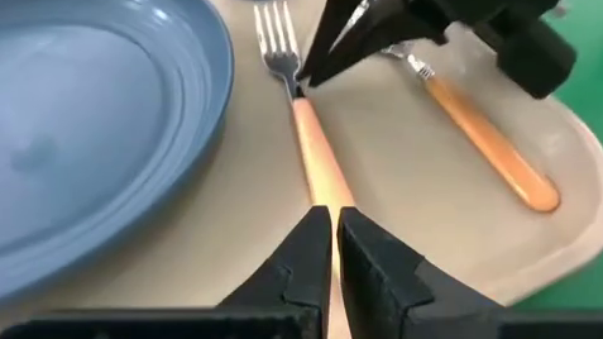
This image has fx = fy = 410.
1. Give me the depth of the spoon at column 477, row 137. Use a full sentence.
From where the picture was taken, the spoon at column 477, row 137 is about 22.8 centimeters away.
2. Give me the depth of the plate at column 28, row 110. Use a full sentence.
From where the picture was taken, the plate at column 28, row 110 is about 22.4 centimeters away.
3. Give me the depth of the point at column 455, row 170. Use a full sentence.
From where the picture was taken, the point at column 455, row 170 is about 22.3 centimeters away.
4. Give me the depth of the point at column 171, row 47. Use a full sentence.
From where the picture was taken, the point at column 171, row 47 is about 24.6 centimeters away.
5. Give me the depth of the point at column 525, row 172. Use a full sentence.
From where the picture was taken, the point at column 525, row 172 is about 21.0 centimeters away.
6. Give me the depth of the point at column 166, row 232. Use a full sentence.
From where the picture was taken, the point at column 166, row 232 is about 19.6 centimeters away.
